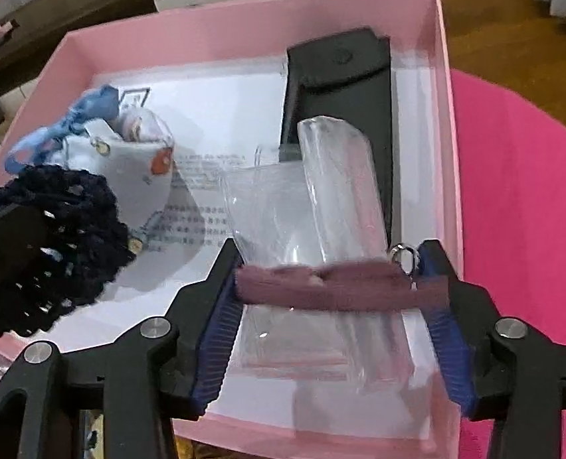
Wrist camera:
From the lens, the surface at <190, 229> is about 22.4 centimetres away.
The 3D distance between the surface at <190, 229> and the surface at <549, 412> comes to 19.7 centimetres.
Of the surface at <54, 36> and the surface at <465, 242>, the camera is closer to the surface at <465, 242>.
The surface at <503, 134> sits 20.0 centimetres from the camera.
The surface at <549, 412> appears at a camera distance of 5.4 centimetres.
